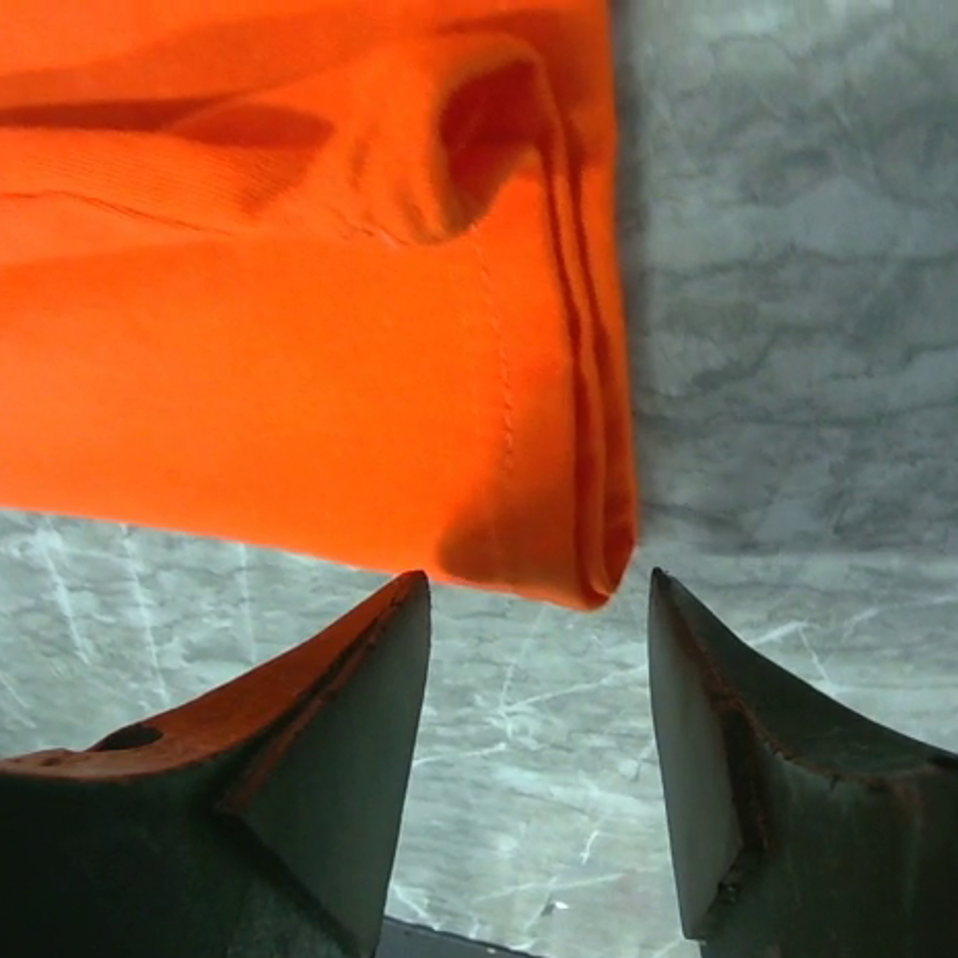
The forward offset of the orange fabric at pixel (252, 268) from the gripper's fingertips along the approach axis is 3 cm.
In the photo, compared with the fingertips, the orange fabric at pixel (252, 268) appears higher.
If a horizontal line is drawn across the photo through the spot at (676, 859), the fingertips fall above it.
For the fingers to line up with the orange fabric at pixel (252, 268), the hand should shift 5 cm to the left.
